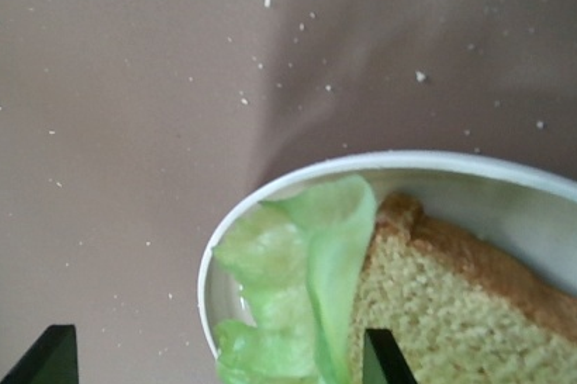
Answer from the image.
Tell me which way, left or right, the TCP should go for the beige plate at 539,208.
right
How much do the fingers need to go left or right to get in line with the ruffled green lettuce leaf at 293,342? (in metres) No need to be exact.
right by 0.02 metres
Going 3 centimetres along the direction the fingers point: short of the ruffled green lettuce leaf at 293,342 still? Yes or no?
no
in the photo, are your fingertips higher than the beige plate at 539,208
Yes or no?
no
